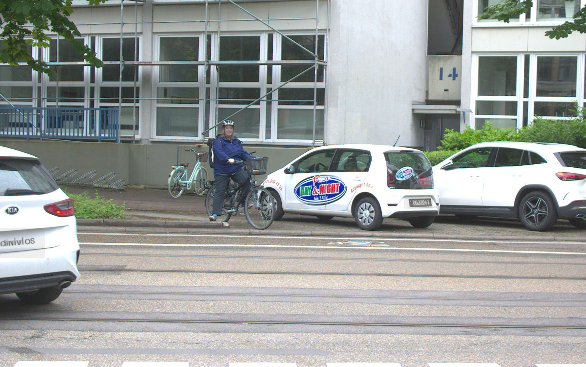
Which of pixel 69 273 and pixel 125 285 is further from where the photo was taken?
pixel 125 285

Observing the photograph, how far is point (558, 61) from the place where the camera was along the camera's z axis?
35804mm

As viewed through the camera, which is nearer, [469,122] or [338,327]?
[338,327]

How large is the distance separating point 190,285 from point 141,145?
1741cm

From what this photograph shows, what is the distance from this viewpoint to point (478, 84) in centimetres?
3226

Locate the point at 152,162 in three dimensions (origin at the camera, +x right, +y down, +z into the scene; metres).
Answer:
(-3.67, -0.46, 27.64)

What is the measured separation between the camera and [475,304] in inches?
394

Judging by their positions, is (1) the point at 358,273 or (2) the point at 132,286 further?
(1) the point at 358,273

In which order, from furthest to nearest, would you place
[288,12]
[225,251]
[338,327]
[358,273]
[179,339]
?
[288,12] > [225,251] > [358,273] > [338,327] > [179,339]

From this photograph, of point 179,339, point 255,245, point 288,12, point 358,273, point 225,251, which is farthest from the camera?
point 288,12

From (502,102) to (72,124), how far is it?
1486 cm

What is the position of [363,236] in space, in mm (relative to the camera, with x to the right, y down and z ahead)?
(1184, 918, 17064)

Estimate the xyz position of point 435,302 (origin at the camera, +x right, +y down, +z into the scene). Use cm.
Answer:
(138, 117, 1003)

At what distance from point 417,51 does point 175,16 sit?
788cm

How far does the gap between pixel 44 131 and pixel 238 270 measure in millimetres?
19739

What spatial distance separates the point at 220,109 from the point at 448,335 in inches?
797

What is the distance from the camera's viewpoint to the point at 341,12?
2658 centimetres

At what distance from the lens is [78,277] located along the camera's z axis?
325 inches

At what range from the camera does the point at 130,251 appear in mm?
13683

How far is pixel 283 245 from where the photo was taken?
15.0 meters

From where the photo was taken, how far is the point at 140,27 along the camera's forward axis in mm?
28928

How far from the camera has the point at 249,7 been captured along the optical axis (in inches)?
1086

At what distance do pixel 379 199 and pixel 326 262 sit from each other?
5345 mm
